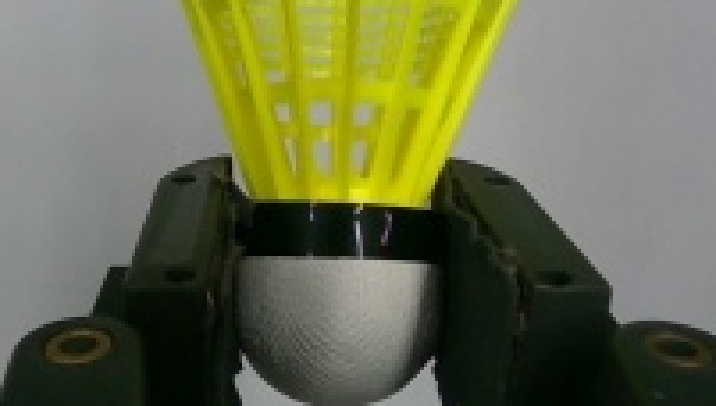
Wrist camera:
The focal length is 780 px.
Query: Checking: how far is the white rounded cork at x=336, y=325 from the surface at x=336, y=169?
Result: 1.9 centimetres
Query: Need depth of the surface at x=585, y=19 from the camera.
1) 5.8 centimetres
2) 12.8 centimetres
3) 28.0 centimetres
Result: 3
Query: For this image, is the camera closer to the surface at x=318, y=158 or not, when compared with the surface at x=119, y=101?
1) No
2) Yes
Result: 2
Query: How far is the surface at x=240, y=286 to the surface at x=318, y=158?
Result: 1.8 centimetres
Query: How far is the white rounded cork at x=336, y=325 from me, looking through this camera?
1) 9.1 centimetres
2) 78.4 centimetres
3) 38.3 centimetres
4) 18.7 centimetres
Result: 1
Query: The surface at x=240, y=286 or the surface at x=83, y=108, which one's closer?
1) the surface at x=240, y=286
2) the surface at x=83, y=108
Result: 1
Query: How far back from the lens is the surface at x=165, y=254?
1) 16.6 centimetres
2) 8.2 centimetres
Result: 2
